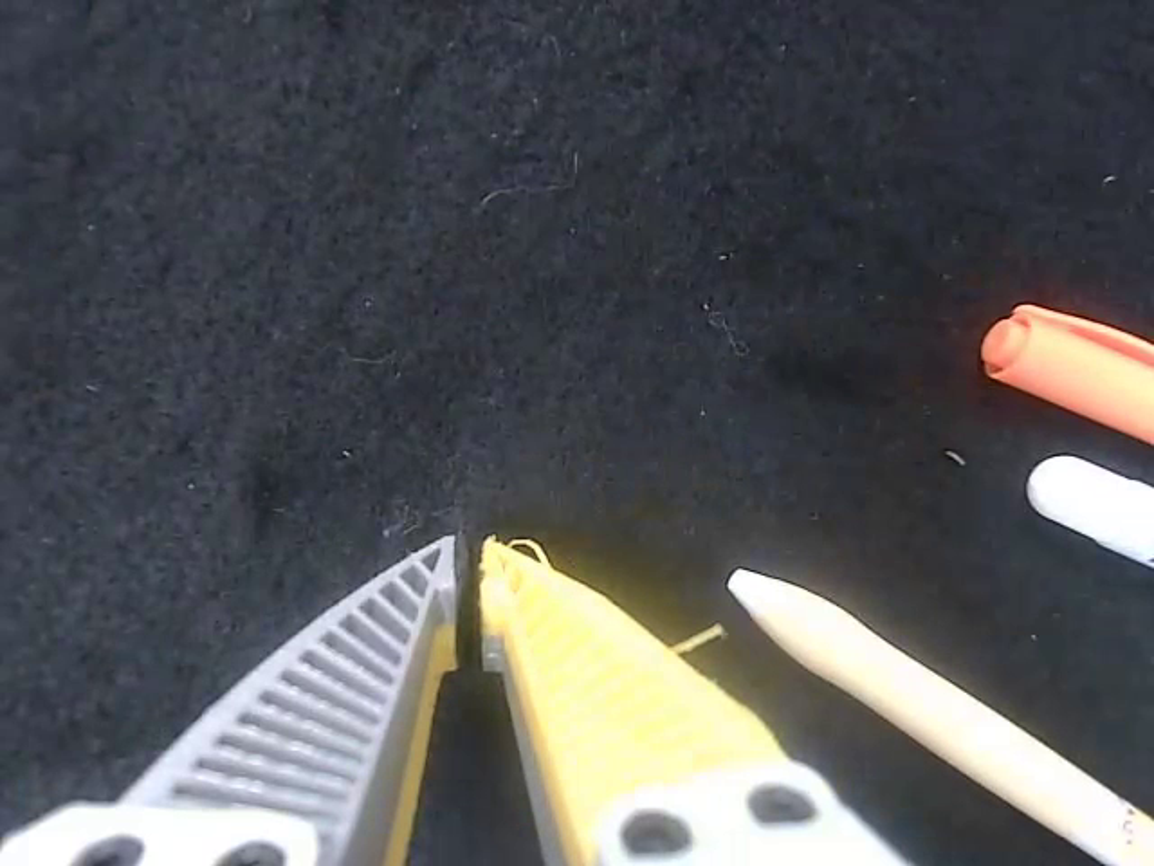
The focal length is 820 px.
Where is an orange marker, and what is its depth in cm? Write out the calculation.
Position in the image: (1091, 368)
Edge pixels: (1062, 407), (1097, 323)
Size in pixels = √((1097 - 1062)² + (407 - 323)²) = 91 px
Physical size ≈ 1.4 cm
Depth = focal length · physical size / size in pixels = 820 · 1.4 / 91 = 12.6 cm
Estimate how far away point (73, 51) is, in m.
0.13
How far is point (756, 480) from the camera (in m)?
0.14
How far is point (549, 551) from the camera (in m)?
0.13
